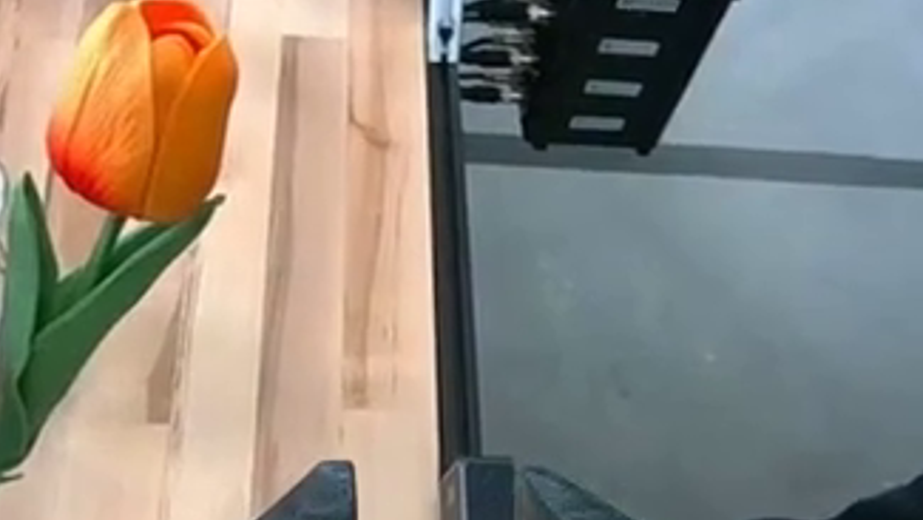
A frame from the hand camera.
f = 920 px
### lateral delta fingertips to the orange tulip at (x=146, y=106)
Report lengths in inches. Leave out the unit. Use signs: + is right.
-2.0

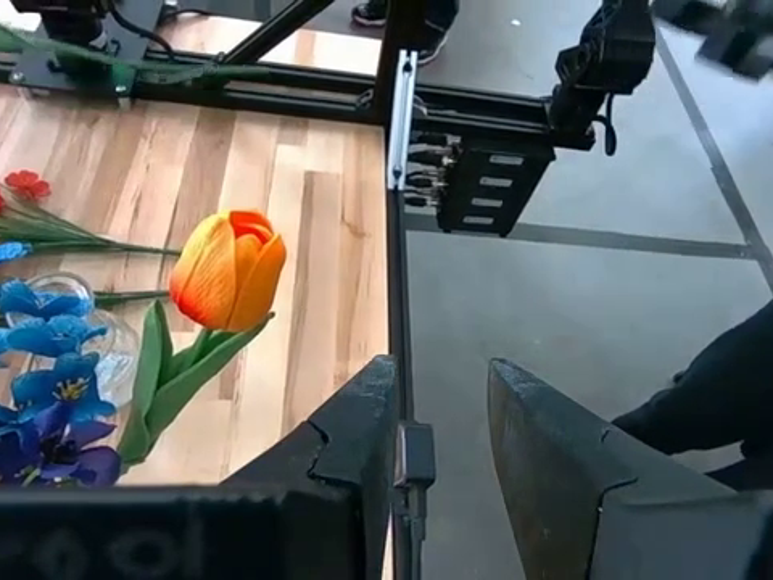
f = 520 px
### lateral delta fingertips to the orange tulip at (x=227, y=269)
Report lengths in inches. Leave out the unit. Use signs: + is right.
-2.5

